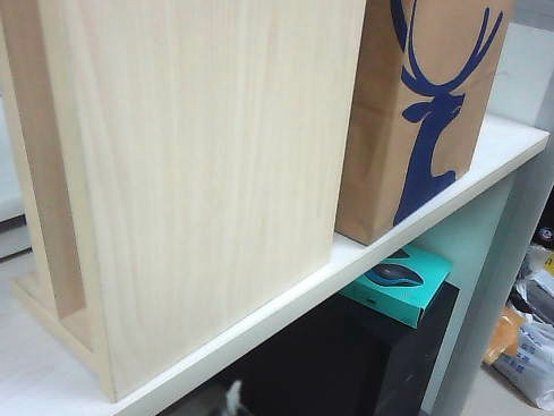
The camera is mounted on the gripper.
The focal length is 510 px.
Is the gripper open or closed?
It's not possible to tell, because no gripper can be clearly seen in the photo.

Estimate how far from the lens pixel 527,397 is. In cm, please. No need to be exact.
I'd say 129 cm.

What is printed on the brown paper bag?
A dark blue deer with antlers

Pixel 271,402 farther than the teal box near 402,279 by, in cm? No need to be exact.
Looks like 25 cm.

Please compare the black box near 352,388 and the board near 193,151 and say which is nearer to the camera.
The board.

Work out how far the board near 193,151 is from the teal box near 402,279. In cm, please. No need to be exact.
Just about 63 cm.

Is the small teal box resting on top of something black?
Yes, it sits on a large black object under the white shelf.

